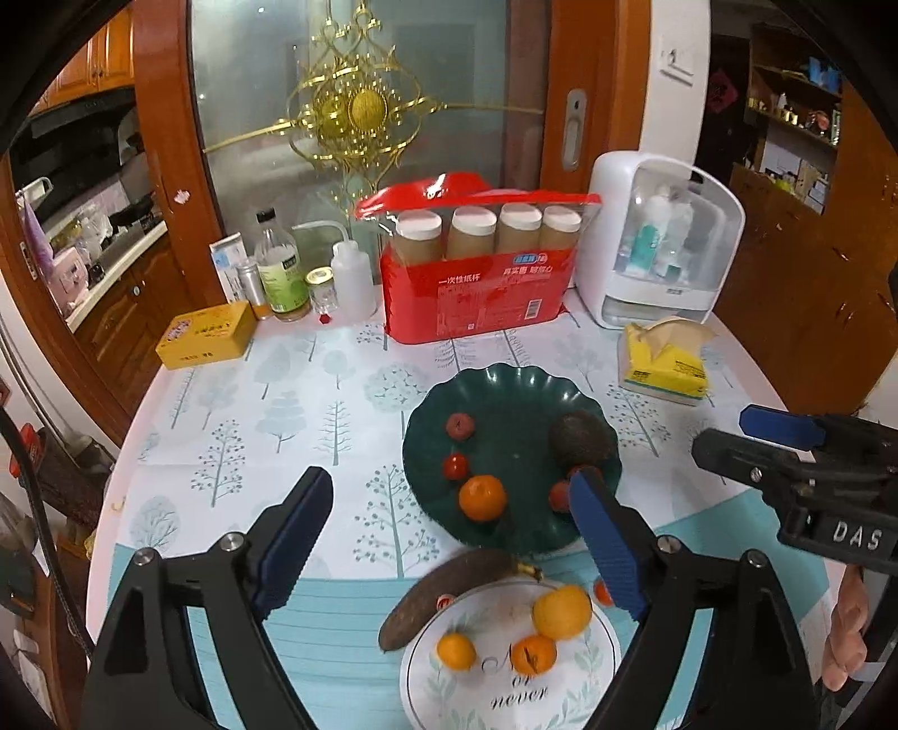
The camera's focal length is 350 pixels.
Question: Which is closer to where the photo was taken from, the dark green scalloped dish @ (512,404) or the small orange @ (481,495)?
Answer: That's the small orange.

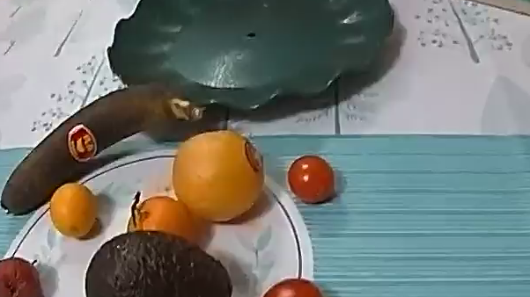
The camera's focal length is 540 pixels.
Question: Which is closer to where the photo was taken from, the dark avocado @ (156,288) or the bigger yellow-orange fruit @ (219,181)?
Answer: That's the dark avocado.

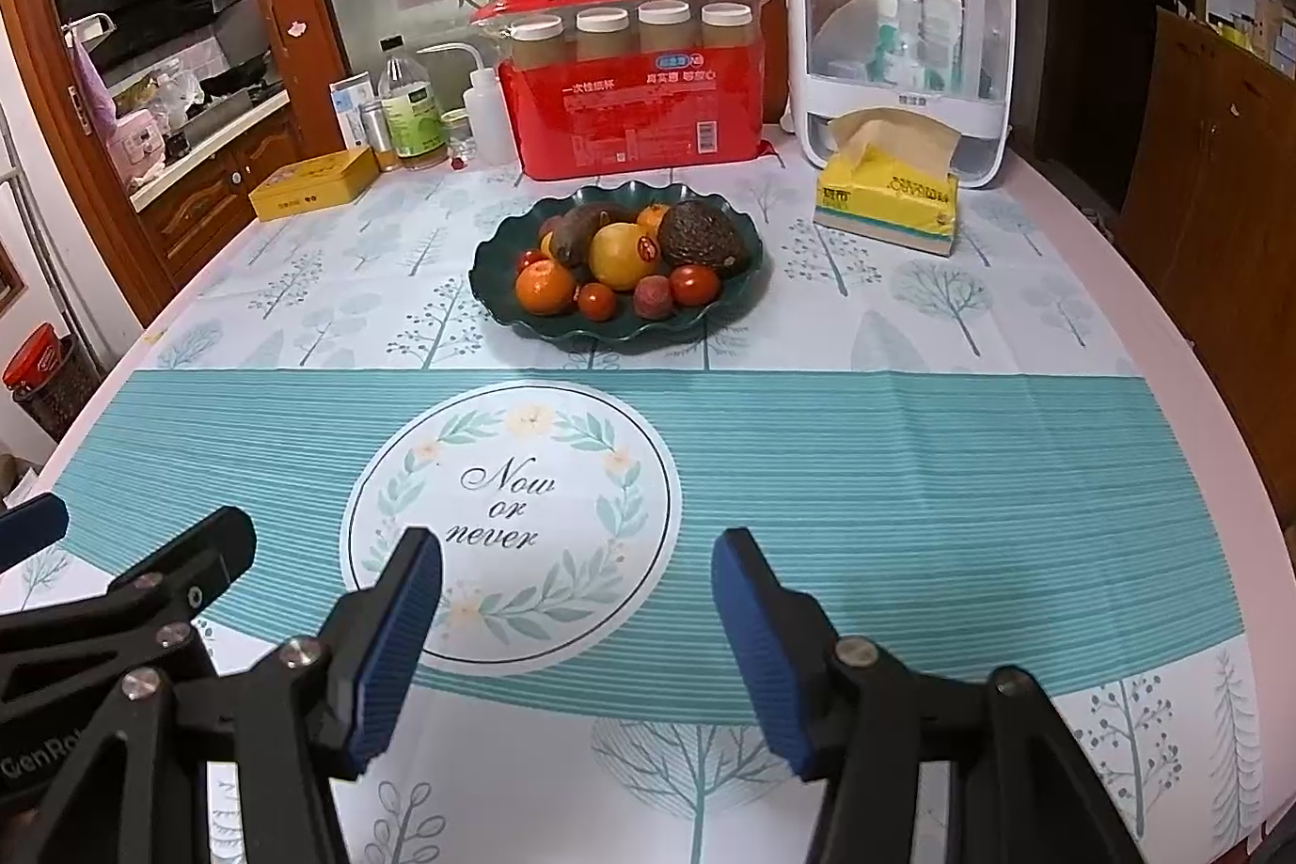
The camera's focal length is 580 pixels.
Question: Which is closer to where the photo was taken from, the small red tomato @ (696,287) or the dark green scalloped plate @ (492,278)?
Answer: That's the small red tomato.

